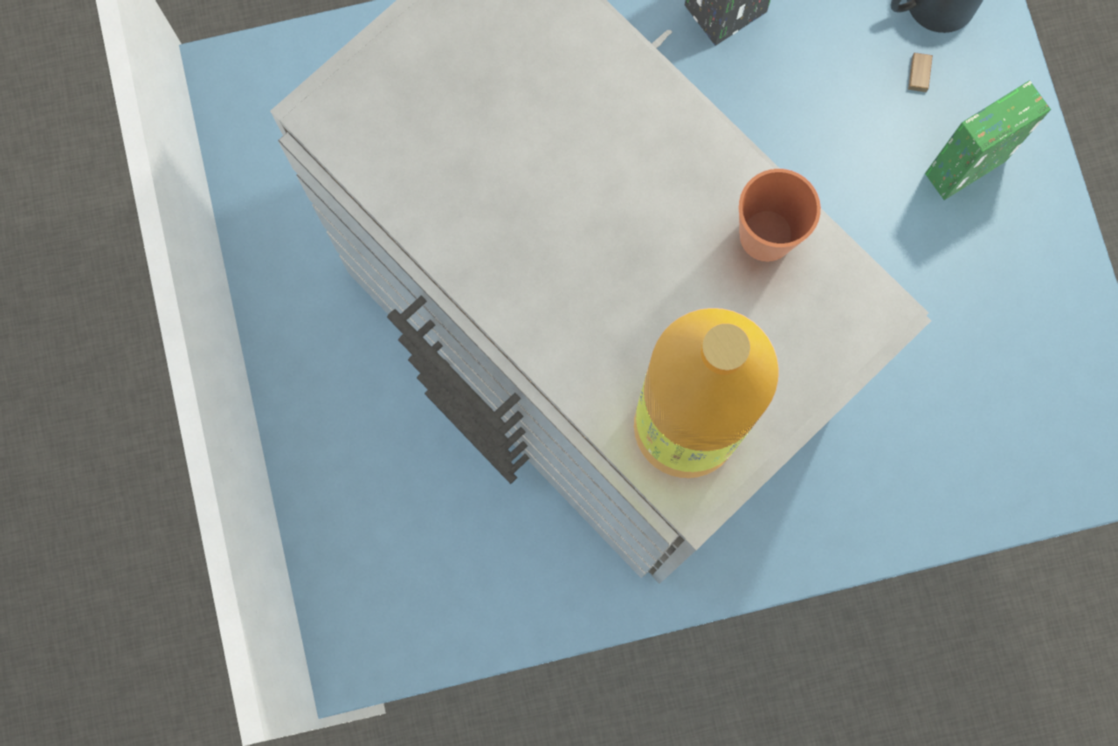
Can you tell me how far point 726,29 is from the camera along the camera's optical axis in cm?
180.4

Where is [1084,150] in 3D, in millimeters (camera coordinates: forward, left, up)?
(2483, -859, 363)

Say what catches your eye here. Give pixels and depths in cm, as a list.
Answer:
- bottle [704, 391]: 99.4 cm
- box [987, 140]: 163.4 cm

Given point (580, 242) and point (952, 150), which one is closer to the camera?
point (580, 242)

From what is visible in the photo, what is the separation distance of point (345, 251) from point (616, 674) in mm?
983

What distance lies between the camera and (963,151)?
5.491 feet

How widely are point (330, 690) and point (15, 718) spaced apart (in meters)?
0.861

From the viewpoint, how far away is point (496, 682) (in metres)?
2.319

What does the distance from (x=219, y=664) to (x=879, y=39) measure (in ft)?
4.377

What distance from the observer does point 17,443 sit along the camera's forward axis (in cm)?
239.2

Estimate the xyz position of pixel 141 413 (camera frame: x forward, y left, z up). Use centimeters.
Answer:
(240.0, 65.9, -6.4)

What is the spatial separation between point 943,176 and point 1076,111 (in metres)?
0.865

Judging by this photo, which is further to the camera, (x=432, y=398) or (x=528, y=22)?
(x=432, y=398)

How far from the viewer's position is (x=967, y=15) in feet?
5.904

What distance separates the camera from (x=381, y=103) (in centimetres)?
131.9

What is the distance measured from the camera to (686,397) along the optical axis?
1008 millimetres

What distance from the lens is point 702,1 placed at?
1.782m

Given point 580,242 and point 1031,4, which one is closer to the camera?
point 580,242
